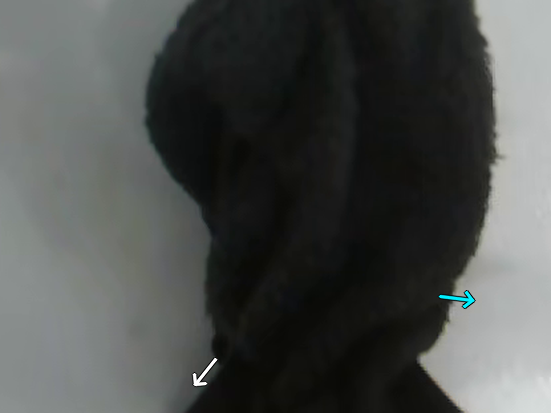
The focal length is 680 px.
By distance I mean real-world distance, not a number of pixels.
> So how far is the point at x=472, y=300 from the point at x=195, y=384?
6 cm
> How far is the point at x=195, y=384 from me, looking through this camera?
14 cm
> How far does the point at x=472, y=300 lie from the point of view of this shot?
13 cm
